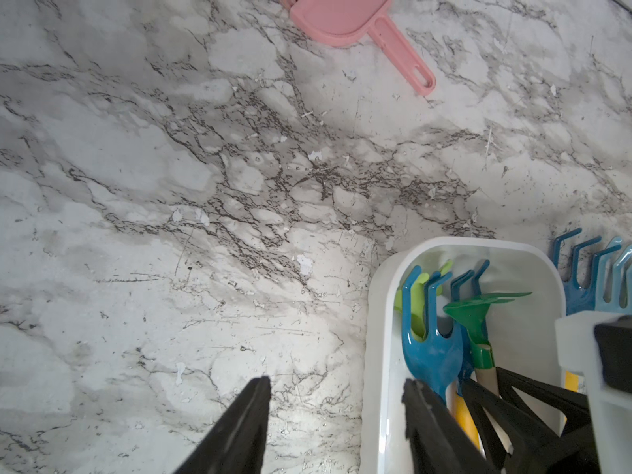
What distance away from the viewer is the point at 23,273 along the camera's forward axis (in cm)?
19.5

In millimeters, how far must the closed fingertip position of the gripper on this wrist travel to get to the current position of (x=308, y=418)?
163

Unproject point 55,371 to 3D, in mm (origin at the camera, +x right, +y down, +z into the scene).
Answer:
(-179, 87, 196)

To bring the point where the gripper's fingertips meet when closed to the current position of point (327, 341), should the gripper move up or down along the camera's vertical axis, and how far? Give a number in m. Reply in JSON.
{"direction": "down", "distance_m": 0.034}

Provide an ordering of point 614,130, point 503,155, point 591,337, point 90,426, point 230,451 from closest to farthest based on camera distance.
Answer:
point 230,451, point 591,337, point 90,426, point 503,155, point 614,130

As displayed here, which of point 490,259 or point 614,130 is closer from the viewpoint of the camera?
point 490,259

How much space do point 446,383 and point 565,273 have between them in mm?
211

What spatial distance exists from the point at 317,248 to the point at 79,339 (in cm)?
18.2

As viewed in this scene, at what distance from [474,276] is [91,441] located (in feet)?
1.063

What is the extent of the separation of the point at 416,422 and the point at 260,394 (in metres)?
0.049

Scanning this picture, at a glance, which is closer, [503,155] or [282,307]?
[282,307]

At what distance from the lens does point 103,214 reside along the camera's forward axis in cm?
20.4

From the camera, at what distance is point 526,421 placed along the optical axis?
161 millimetres

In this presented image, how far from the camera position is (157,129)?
0.212 m

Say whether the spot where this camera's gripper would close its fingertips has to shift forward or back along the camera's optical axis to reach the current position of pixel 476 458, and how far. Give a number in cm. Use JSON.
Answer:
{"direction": "back", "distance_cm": 3.8}

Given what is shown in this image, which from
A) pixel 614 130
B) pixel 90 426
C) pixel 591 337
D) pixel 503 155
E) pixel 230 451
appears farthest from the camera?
pixel 614 130

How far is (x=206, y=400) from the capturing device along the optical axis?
0.212 metres

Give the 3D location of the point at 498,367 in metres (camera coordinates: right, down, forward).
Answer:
(0.154, 0.103, 0.211)

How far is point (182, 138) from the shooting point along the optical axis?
215mm

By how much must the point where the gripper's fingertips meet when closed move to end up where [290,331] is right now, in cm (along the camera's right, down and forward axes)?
(-2.8, 2.3, 13.2)

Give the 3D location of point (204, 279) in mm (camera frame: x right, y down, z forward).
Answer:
(-87, 32, 215)

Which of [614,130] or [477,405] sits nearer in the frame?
[477,405]

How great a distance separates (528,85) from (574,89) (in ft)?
0.236

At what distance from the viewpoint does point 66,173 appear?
0.659 ft

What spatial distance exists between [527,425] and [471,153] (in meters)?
0.224

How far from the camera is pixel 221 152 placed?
220 mm

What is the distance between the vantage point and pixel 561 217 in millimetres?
288
